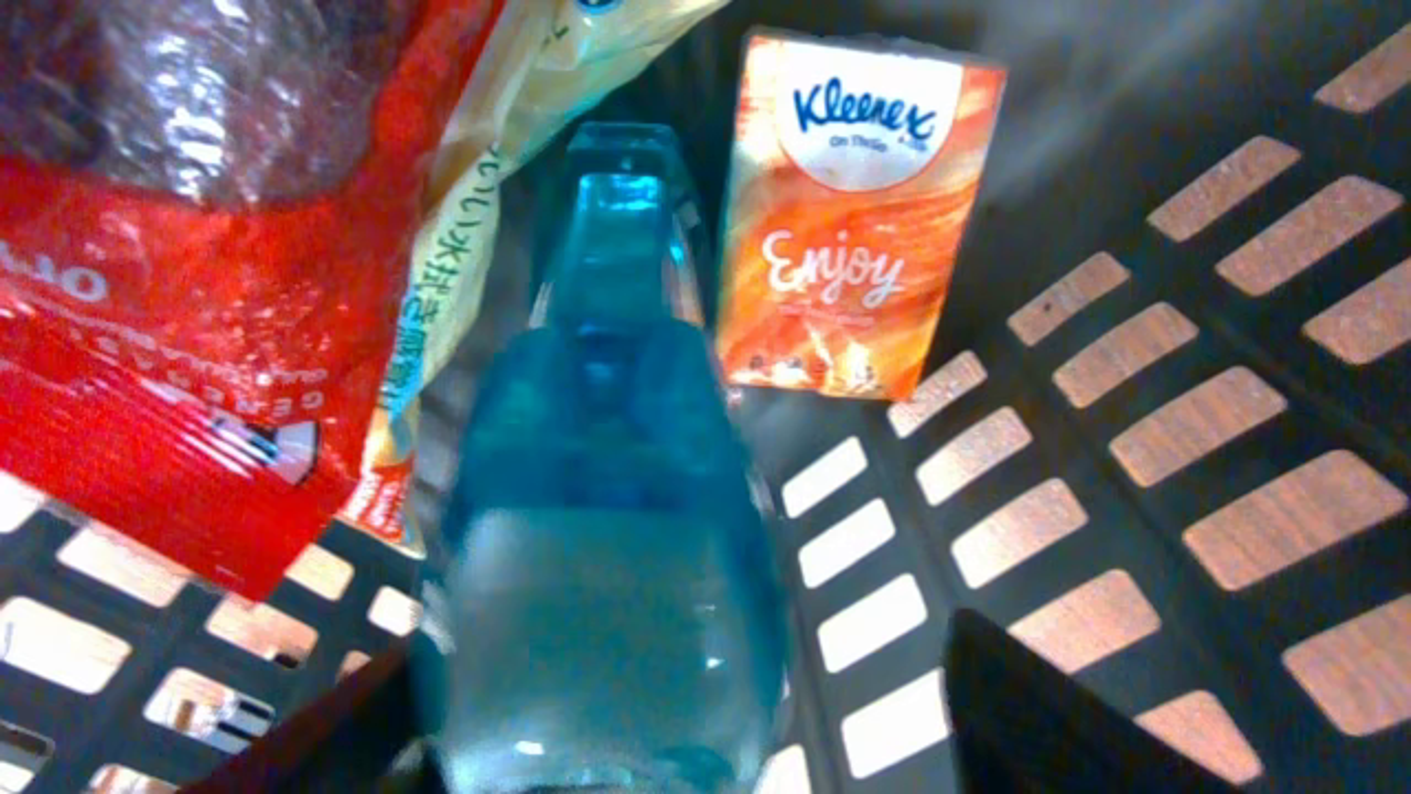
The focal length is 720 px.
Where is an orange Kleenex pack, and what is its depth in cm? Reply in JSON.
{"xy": [865, 117], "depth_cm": 13.6}
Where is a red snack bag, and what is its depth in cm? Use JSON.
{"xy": [223, 124], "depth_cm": 8.4}
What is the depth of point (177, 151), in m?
0.084
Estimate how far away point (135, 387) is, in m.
0.110
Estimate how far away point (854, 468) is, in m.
0.182
